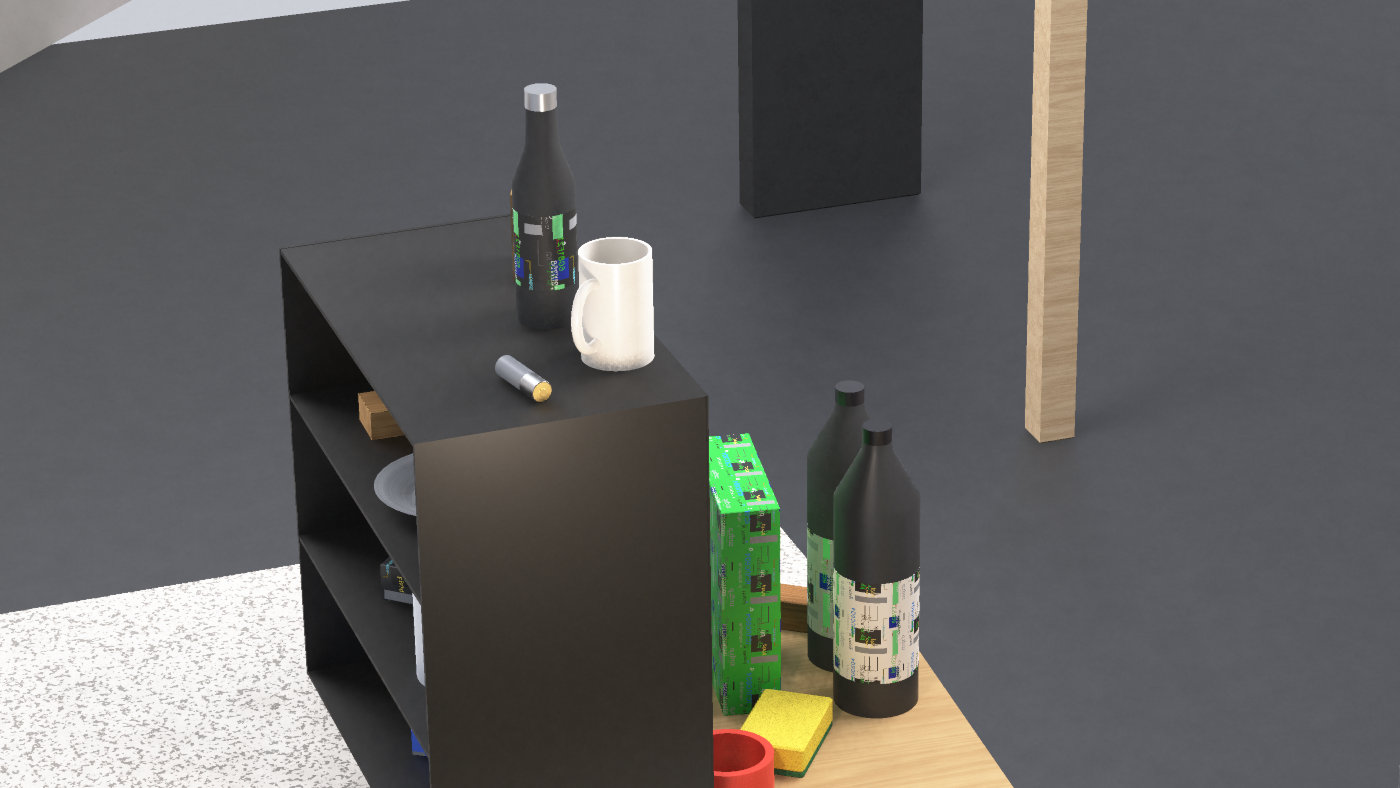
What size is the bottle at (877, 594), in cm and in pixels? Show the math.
Real size ≈ 31.9 cm
Edge pixels: (877, 419), (877, 717)
Size in the image = 717 − 419 = 298 px
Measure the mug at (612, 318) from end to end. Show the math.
Real size ≈ 12.6 cm
Edge pixels: (612, 237), (612, 370)
Size in the image = 370 − 237 = 133 px
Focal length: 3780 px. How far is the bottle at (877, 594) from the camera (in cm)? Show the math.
Depth = focal length × real size ÷ size in the image = 3780 × 31.9 ÷ 298 = 404.6 cm
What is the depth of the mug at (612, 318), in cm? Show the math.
Depth = focal length × real size ÷ size in the image = 3780 × 12.6 ÷ 133 = 358.1 cm
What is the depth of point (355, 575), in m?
3.82
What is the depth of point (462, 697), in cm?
347.3
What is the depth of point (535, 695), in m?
3.50
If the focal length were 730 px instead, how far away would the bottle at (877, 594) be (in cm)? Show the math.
Depth = focal length × real size ÷ size in the image = 730 × 31.9 ÷ 298 = 78.1 cm
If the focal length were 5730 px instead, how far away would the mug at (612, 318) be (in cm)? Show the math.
Depth = focal length × real size ÷ size in the image = 5730 × 12.6 ÷ 133 = 542.8 cm
